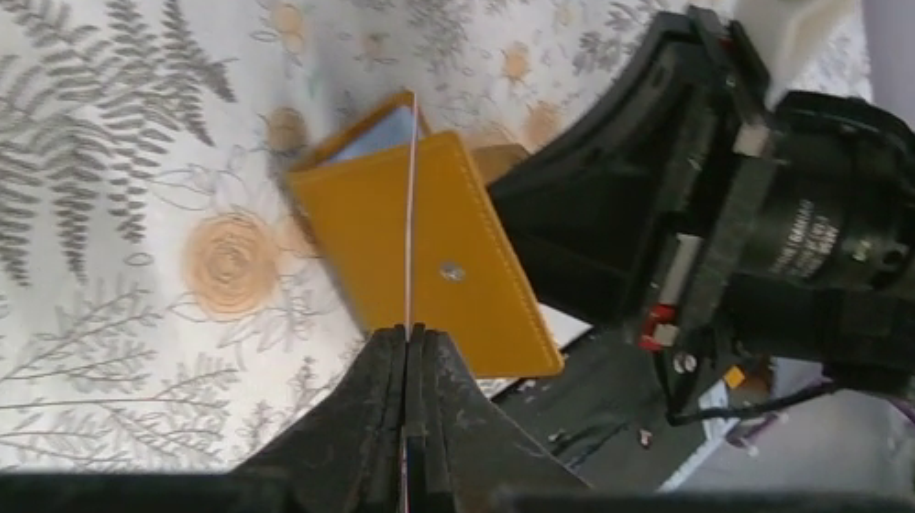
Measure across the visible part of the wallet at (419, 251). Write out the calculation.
Physical size ≈ 11.6 cm
Edge pixels: (356, 123), (482, 376)
Size in the image = √((482 - 356)² + (376 - 123)²) = 283 px
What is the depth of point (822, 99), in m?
0.247
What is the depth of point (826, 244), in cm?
24.6
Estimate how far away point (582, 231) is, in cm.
27.3
